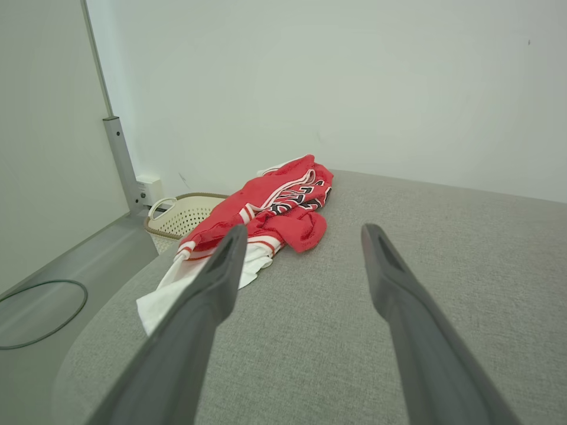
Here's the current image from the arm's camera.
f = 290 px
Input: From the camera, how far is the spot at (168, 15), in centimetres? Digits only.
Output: 71.8
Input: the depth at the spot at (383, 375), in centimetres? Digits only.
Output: 18.9
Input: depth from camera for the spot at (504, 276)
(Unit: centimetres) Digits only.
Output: 24.9
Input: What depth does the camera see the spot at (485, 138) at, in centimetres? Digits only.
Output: 55.6
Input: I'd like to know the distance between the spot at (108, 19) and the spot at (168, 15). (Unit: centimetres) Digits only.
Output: 18.2
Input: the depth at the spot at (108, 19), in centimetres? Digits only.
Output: 76.5
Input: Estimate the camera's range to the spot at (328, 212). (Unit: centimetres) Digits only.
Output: 37.0
